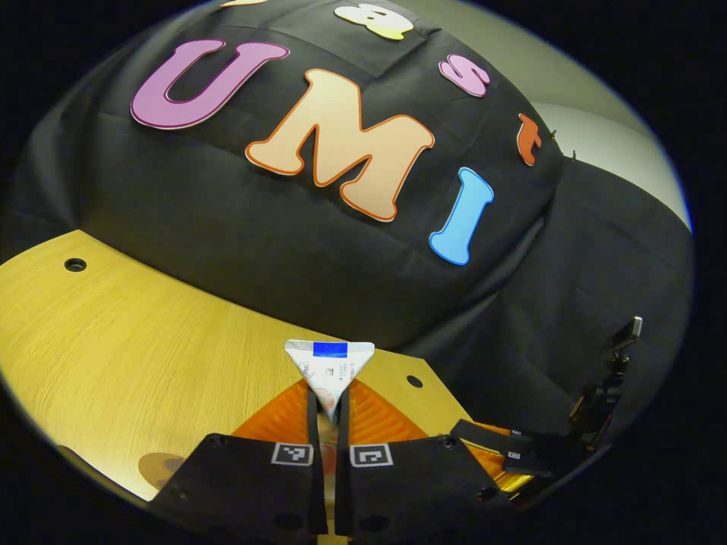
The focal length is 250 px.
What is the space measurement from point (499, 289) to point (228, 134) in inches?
36.82

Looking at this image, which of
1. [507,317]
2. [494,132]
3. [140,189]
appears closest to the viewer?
[140,189]

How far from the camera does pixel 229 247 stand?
0.428 meters

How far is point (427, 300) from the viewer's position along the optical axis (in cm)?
65.4

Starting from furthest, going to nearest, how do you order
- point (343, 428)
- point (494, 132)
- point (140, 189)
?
point (494, 132), point (140, 189), point (343, 428)

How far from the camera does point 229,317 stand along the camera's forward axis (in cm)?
42.3

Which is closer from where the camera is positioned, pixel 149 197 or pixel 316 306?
pixel 149 197

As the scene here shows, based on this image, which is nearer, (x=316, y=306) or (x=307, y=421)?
(x=307, y=421)

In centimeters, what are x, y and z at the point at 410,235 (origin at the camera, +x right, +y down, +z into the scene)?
(11.2, -9.7, 55.4)

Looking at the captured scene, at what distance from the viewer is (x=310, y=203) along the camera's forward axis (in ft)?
1.478

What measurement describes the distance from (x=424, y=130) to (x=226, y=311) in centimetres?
63.4

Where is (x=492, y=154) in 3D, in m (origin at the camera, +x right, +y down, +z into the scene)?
(0.384, -0.385, 0.551)

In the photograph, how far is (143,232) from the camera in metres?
0.344

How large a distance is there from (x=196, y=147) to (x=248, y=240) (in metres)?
0.248

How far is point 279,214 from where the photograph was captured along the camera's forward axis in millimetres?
439

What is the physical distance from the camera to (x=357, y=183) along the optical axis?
466 mm

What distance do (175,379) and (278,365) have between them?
0.620 feet

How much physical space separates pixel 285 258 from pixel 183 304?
0.773ft

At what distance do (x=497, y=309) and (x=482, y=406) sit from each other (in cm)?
41.4

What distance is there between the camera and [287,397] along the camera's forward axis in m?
0.105

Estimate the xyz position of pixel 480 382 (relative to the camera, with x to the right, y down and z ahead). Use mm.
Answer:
(446, 450, 736)

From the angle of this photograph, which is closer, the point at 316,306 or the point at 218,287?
the point at 218,287

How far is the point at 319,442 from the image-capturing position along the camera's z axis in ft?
0.238
